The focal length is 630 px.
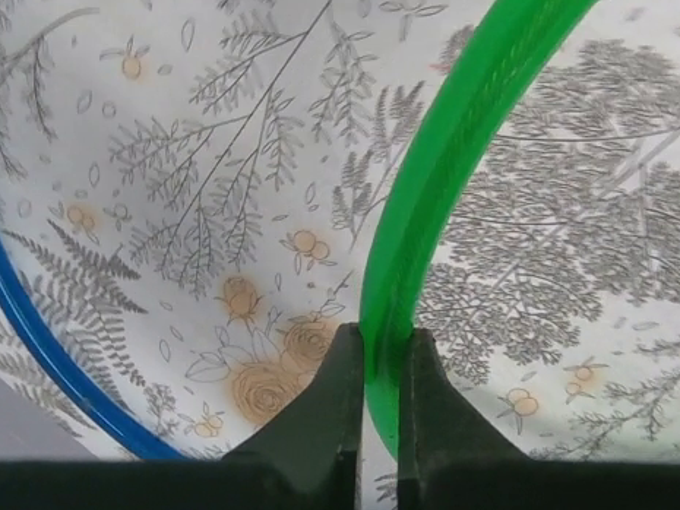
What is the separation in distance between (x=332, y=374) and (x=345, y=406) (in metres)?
0.013

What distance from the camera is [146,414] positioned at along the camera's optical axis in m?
0.340

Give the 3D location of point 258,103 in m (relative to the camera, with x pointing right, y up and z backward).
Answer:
(-0.031, 0.059, -0.249)

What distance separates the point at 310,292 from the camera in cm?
27.9

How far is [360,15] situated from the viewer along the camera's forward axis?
0.223 m

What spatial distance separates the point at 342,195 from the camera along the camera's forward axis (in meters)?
0.255

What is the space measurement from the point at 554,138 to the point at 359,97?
7.4 centimetres

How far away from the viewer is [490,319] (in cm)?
25.9

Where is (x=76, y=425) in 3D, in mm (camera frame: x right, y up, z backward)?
(-144, -94, -359)

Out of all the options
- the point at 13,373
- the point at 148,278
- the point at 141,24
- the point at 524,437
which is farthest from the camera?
the point at 13,373

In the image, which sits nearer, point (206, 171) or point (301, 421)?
point (301, 421)

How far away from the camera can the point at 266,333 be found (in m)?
0.295

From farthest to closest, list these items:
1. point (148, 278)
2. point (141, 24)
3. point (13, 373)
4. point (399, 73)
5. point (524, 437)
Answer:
point (13, 373) > point (148, 278) > point (524, 437) > point (141, 24) > point (399, 73)

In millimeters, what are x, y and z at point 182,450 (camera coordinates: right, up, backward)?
(-84, -105, -344)

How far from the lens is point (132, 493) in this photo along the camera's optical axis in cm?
3.4

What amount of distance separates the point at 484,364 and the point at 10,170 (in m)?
0.230

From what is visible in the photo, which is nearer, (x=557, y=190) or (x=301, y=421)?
(x=301, y=421)

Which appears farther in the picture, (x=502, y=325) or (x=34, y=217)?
(x=34, y=217)

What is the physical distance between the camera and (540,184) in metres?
0.230

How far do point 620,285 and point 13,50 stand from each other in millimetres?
264

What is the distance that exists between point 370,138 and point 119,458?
238mm

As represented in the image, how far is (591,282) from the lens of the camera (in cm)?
24.0

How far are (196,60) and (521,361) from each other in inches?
7.09
